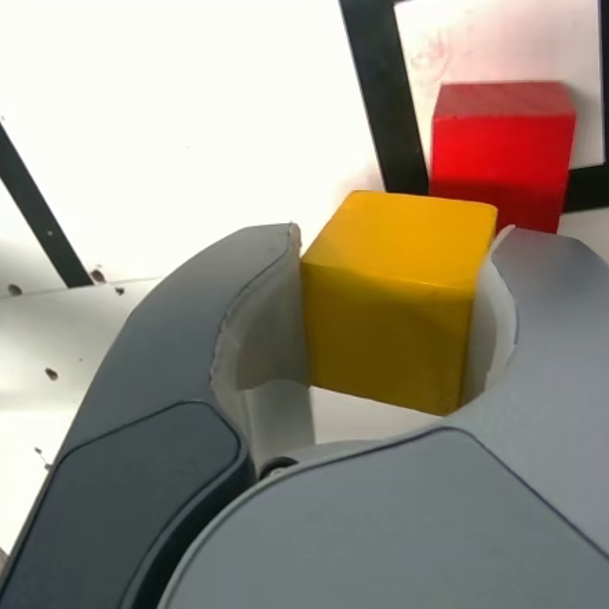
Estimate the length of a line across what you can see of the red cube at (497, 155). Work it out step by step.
Actual size: about 4.0 cm
Opposite edges: (432, 154), (571, 157)
Apparent size = sqrt((571 - 432)^2 + (157 - 154)^2) = 139 px
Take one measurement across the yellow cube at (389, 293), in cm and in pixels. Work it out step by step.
Actual size: about 5.1 cm
Opposite edges: (369, 399), (408, 194)
Apparent size = sqrt((408 - 369)^2 + (399 - 194)^2) = 209 px
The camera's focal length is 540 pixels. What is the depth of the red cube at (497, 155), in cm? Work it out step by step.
Distance from the camera = focal length * actual size / apparent size = 540 * 4.0 / 139 = 15.5 cm
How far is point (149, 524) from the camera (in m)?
0.061
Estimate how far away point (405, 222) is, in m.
0.126
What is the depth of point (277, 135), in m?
0.220
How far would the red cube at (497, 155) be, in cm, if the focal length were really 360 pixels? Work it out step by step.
Distance from the camera = focal length * actual size / apparent size = 360 * 4.0 / 139 = 10.4 cm
